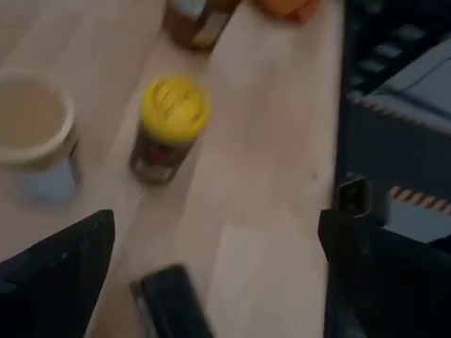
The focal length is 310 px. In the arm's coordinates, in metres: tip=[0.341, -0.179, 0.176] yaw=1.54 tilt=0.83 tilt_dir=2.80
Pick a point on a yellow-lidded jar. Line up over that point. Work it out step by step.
Yellow-lidded jar: pixel (175, 114)
Spot straight below the gripper: (139, 275)
Offset right in the image ≈ -0.001 m
Offset up in the image ≈ 0.091 m
Image right, in the arm's axes = (cos(yaw), sin(yaw)) = (cos(1.54), sin(1.54)) = (0.031, 1.000)
Image up, in the arm's axes = (-sin(yaw), cos(yaw)) = (-1.000, 0.031)
Move = offset right × image right + offset up × image up = -0.001 × (0.031, 1.000) + 0.091 × (-1.000, 0.031) = (-0.091, 0.002) m
Target = tip + move = (0.341, -0.179) + (-0.091, 0.002) = (0.250, -0.177) m
Distance to move = √((-0.091)² + 0.002²) = 0.091 m
Lined up already (within 0.02 m)? 0.091 ≥ 0.02, so no
